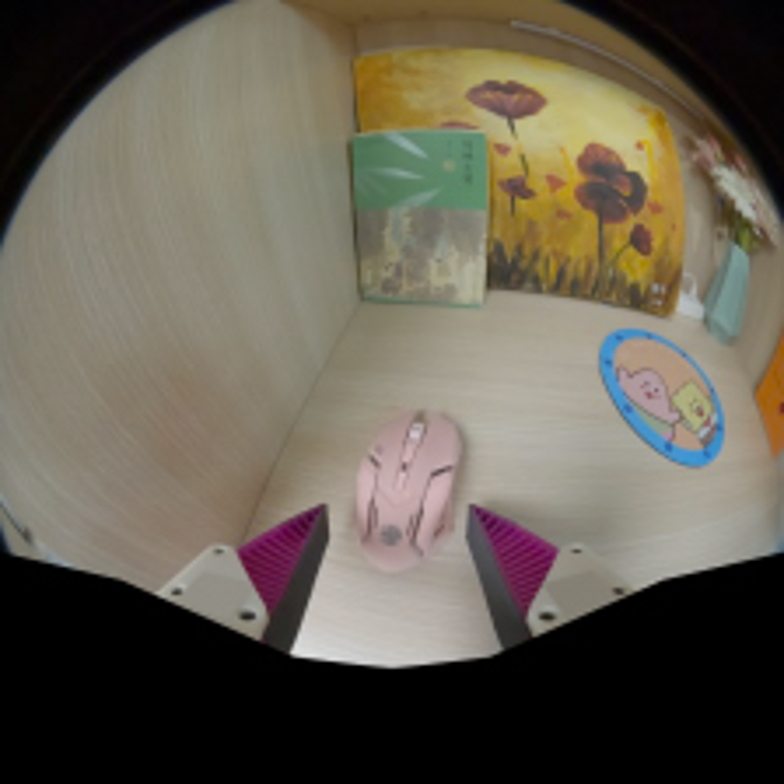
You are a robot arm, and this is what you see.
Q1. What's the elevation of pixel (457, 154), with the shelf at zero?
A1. Around 7.7in.

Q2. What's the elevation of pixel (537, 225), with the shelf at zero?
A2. Around 4.1in.

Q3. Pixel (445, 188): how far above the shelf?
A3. Around 6.0in.

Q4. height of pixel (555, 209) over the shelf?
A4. Around 5.1in.

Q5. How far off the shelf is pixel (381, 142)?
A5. Around 8.6in.

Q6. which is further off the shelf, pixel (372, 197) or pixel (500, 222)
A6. Pixel (372, 197).

